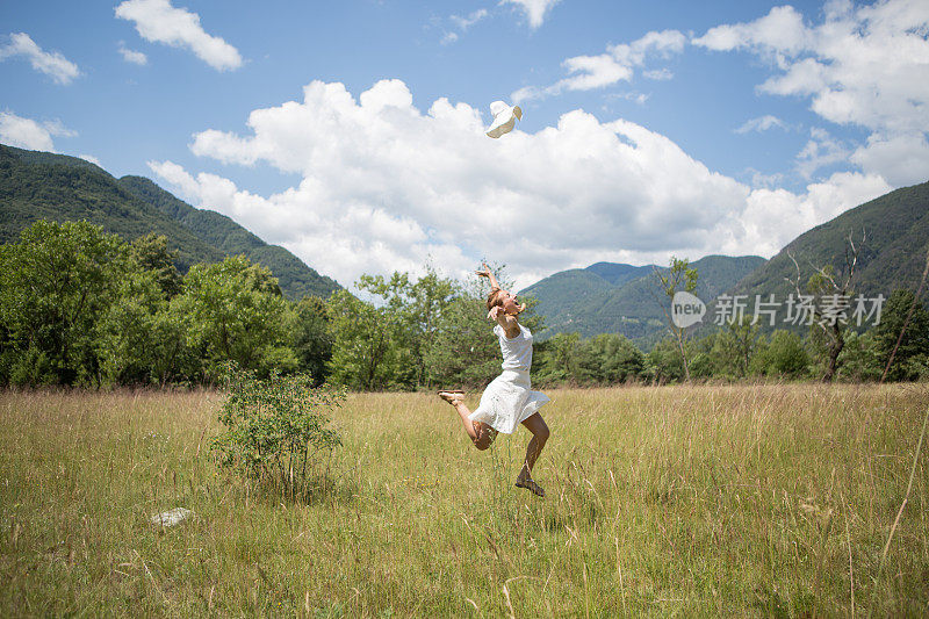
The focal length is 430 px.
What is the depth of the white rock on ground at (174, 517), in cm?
383.4
